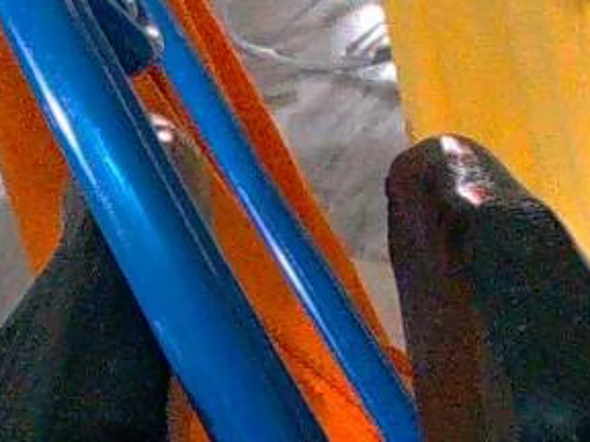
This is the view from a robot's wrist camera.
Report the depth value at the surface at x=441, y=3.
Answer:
About 0.970 meters.
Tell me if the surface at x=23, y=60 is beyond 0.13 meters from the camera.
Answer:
No.
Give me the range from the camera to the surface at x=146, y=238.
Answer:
About 0.066 meters.
